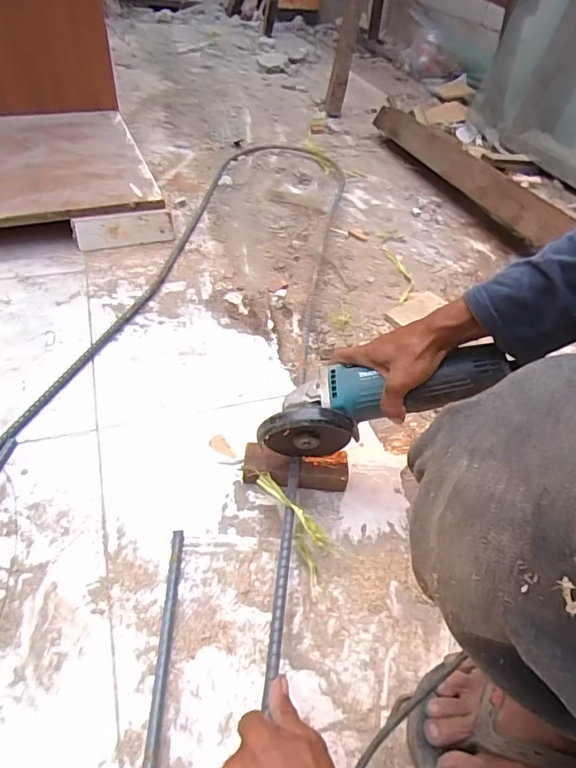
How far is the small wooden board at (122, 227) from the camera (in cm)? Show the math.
Opposite edges: (73, 236), (173, 223)
Actual size: about 20.0 cm
Size in the image = sqrt((173 - 73)^2 + (236 - 223)^2) = 101 px
Focal length: about 490 px
Depth = focal length * actual size / size in the image = 490 * 20.0 / 101 = 97.0 cm
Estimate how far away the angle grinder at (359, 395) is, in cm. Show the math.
Opposite edges: (257, 441), (494, 344)
Actual size: about 28.3 cm
Size in the image = sqrt((494 - 257)^2 + (441 - 344)^2) = 256 px
Depth = focal length * actual size / size in the image = 490 * 28.3 / 256 = 54.2 cm
